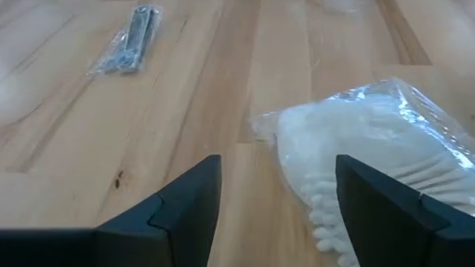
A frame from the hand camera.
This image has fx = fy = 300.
[INFO] Gripper-view vertical move to the slim wrapped tube near (x=128, y=39): Up.
[INFO] L/R of the slim wrapped tube near (x=128, y=39) w.r.t. gripper: Left.
[INFO] fingertip advance needed to reach the slim wrapped tube near (x=128, y=39): 15.7 cm.
